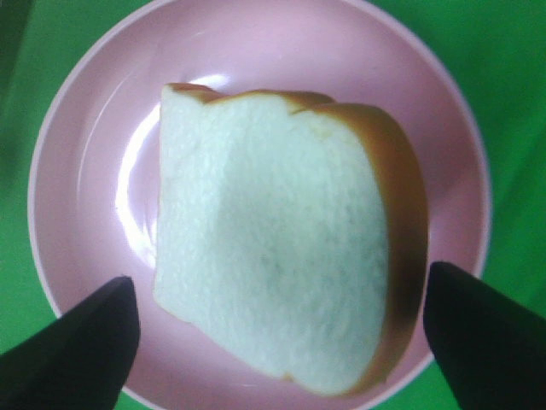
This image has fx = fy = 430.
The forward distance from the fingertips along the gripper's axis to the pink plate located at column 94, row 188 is 10.2 cm.
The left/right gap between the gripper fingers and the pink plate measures 8.8 cm left.
